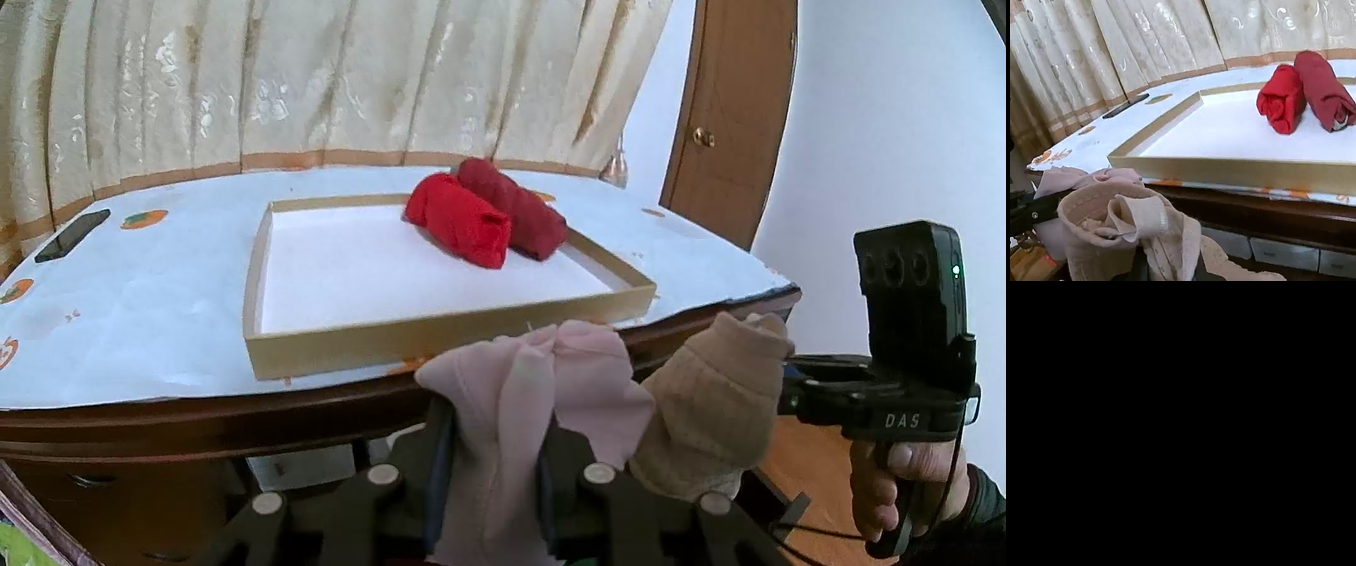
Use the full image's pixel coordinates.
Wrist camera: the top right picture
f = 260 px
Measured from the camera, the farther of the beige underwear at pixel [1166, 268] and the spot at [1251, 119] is the spot at [1251, 119].
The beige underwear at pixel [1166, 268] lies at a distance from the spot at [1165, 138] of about 12.5 inches.
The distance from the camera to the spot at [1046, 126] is 58.1 inches.
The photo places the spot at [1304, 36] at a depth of 23.9 inches.
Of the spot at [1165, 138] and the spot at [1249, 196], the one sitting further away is the spot at [1165, 138].
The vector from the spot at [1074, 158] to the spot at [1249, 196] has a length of 15.9 inches.
